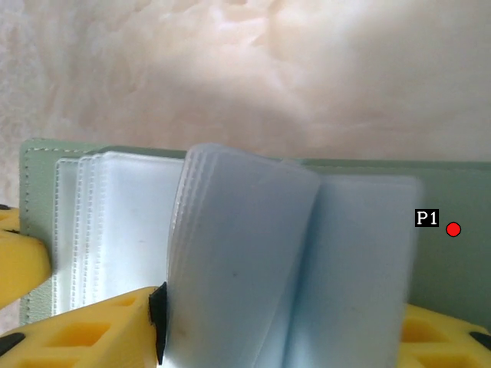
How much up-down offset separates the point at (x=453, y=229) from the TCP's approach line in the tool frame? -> 3.0 cm up
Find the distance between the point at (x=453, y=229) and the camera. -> 7.6 cm
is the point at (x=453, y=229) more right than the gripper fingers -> Yes
